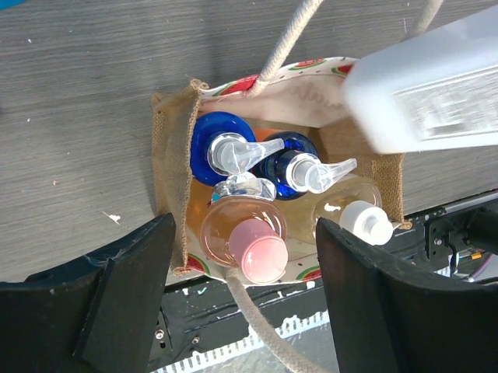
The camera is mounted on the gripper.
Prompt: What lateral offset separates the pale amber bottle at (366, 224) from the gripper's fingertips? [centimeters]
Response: 8.5 cm right

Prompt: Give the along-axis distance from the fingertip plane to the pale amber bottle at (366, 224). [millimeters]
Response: 35 mm

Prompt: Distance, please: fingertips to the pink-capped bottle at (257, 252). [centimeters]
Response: 2.8 cm

